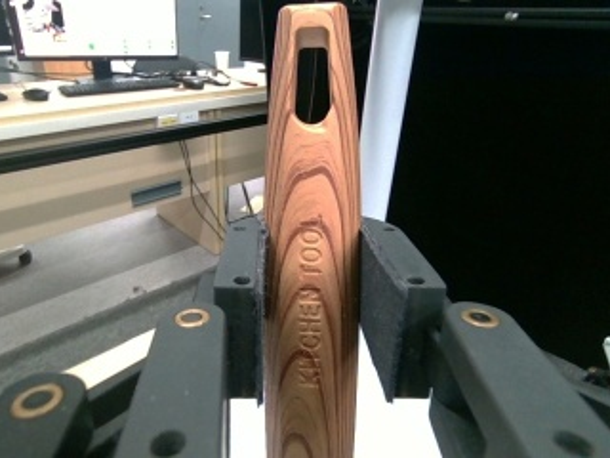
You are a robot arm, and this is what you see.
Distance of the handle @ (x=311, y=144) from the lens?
approximately 9.4cm
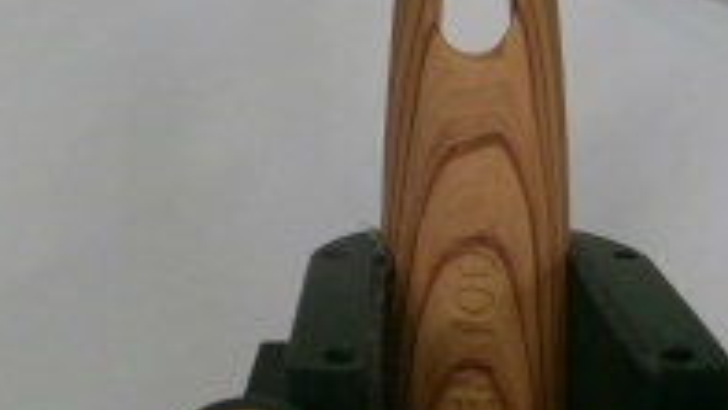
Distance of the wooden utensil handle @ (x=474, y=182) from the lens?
approximately 9.3cm
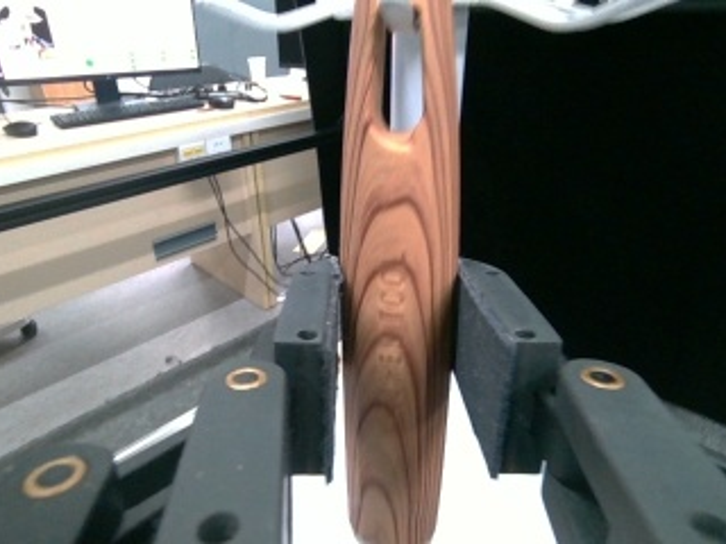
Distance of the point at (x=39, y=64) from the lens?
approximately 140.2cm
